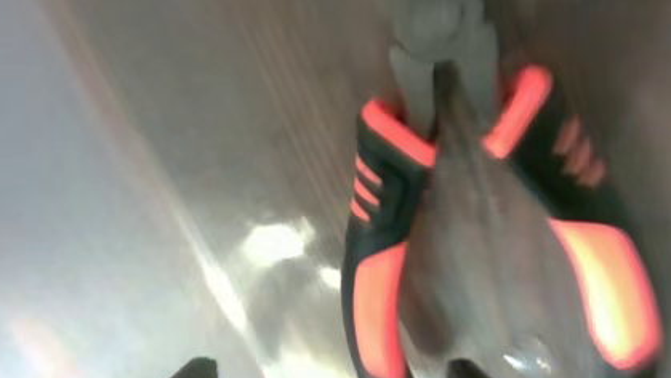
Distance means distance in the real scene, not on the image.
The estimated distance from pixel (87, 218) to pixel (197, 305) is 4.4 centimeters.
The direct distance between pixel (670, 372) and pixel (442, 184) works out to 7.5 centimeters.
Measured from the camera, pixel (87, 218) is 16.1 centimeters away.
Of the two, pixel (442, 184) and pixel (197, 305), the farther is pixel (197, 305).
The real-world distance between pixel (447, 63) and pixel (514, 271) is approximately 5.8 centimeters.
